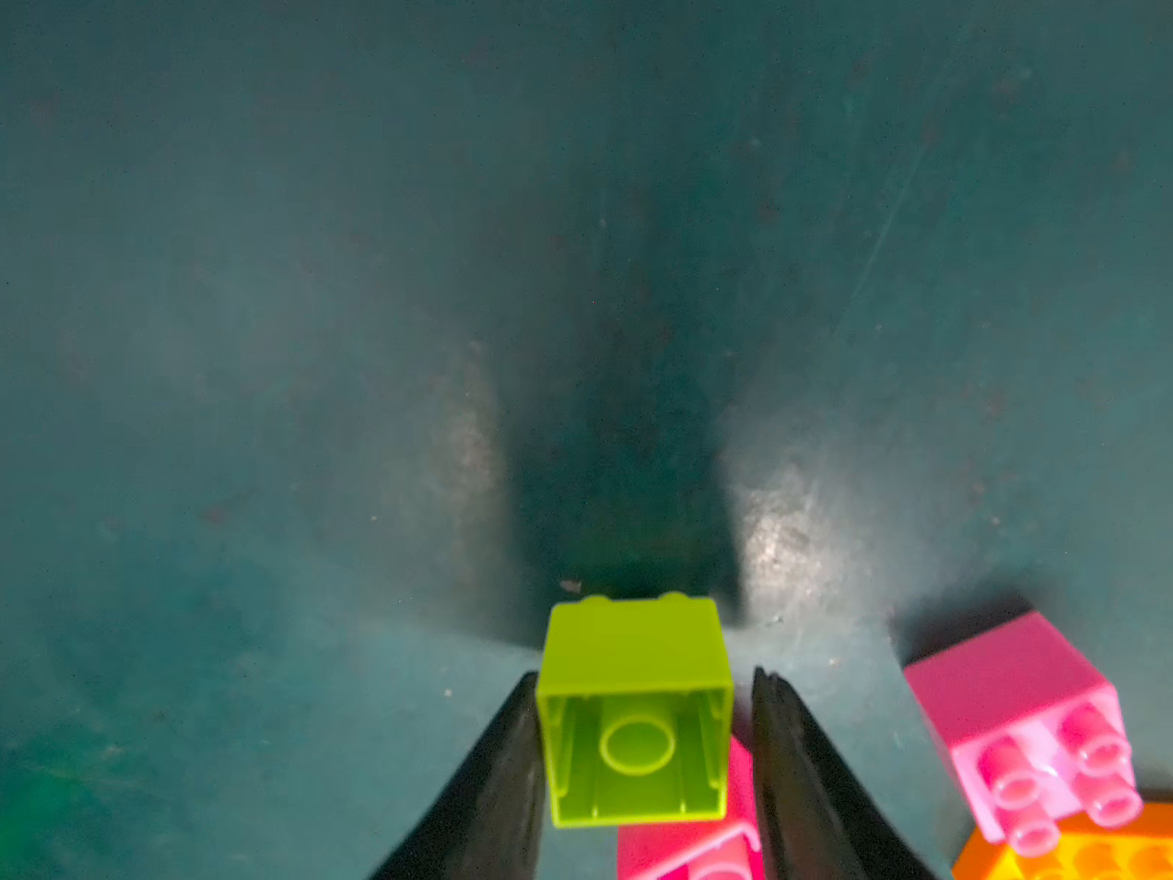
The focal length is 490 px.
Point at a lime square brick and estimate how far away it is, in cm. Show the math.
Pixel: (636, 673)
Edges: (539, 713), (731, 705)
Size in the image = √((731 − 539)² + (713 − 705)²) = 192 px
Actual size ≈ 3.0 cm
Depth = focal length × actual size / size in the image = 490 × 3.0 / 192 = 7.7 cm
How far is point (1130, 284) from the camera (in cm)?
8.1
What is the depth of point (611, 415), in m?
0.085
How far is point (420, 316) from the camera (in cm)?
7.8
